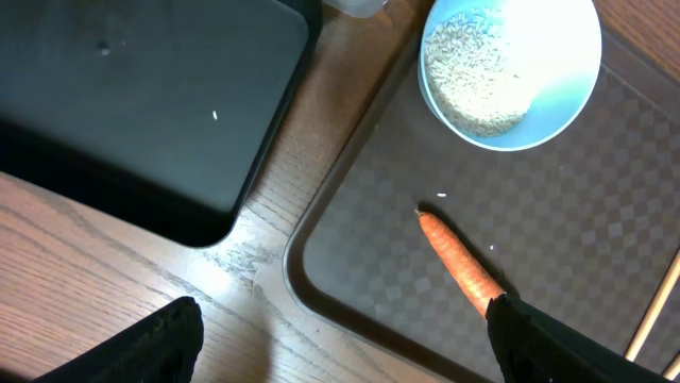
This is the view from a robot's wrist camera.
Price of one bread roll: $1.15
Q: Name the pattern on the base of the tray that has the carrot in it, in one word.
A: Checkered
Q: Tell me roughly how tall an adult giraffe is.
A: An adult giraffe is roughly 4.3 to 5.5 metres tall.
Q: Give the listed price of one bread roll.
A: $1.15
Q: Is the point at [361, 206] nearer than 0.17m to the camera or not? Format: JSON
A: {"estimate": false}
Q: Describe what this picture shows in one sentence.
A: An open black gripper is above a wooden surface with two dark trays, one of them holding a carrot and a light blue bowl of white rice-like grains.
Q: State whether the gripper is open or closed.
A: The gripper is open.
Q: Tell me the distance between the point at [529, 360] and the point at [572, 359]. Report lengths in metres. Format: JSON
A: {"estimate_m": 0.016}
Q: Distance, the orange carrot @ [460, 262] to the pale-blue bowl @ [511, 70] in metres? Format: JSON
A: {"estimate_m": 0.148}
